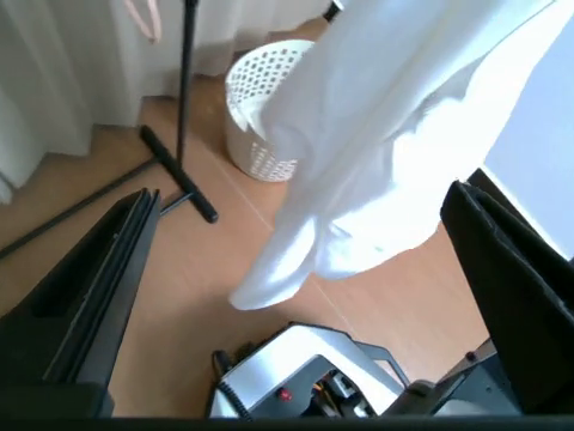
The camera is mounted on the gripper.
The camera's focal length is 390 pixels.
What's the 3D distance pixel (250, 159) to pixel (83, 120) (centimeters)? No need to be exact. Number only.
50
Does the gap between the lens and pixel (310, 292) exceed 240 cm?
No.
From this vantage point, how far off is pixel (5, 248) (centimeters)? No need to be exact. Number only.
106
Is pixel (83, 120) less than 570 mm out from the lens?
No.
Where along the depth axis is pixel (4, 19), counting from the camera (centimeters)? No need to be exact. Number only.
67
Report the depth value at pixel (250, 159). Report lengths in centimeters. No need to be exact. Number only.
122
